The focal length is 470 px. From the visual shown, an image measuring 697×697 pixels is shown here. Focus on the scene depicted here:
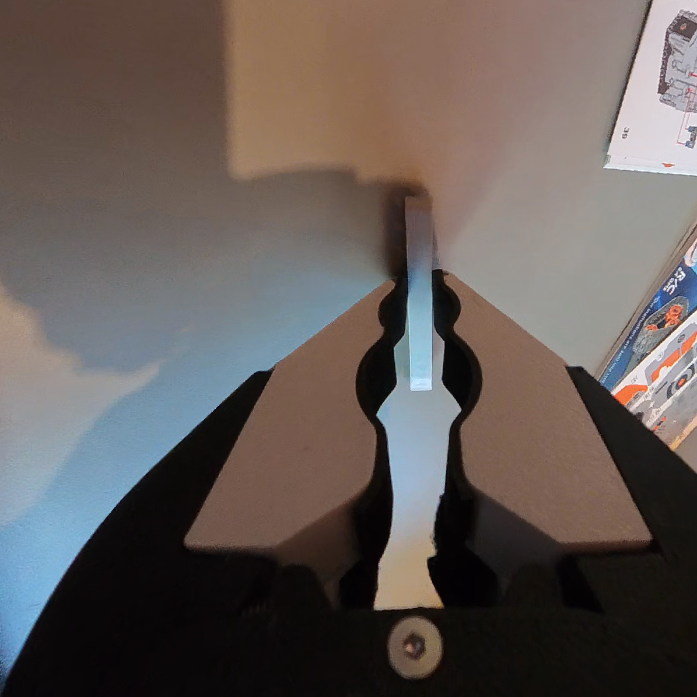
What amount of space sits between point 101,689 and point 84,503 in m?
0.10

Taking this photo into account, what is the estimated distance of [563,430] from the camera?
0.255 ft

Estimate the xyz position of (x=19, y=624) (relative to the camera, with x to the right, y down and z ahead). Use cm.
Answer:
(-9.0, 7.8, 15.7)

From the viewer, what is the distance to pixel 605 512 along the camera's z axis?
2.53 inches

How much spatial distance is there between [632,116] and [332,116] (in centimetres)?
12.1

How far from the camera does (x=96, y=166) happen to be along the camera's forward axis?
0.11 m

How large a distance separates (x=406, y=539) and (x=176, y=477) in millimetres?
170

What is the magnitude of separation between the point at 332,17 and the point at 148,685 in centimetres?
12.6

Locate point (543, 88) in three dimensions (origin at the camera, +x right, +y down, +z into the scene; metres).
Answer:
(0.064, -0.084, 0.138)

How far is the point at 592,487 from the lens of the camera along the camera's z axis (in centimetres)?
6.8

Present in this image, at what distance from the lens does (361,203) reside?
134 millimetres

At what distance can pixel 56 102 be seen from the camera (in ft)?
0.33

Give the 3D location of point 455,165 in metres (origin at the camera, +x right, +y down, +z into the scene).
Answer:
(0.035, -0.058, 0.140)

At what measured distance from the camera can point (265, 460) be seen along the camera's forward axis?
0.264 feet

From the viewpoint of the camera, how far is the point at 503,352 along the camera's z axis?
0.10 m

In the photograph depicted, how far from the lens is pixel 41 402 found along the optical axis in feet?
0.42
